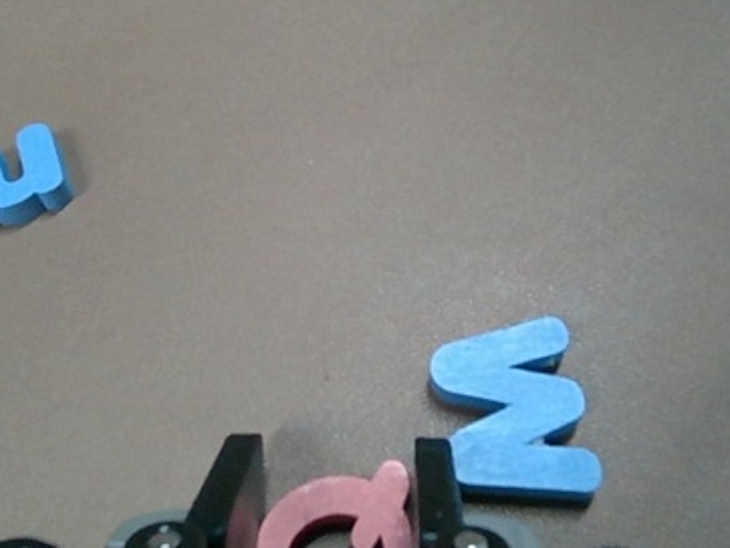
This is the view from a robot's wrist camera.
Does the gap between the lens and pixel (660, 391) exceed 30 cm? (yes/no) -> No
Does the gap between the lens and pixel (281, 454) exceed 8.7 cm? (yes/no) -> Yes
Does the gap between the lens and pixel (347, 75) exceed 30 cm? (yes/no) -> No
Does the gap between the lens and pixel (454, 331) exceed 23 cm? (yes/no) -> No
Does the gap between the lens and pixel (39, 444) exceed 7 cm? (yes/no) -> Yes
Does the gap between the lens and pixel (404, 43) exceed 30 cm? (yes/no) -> No
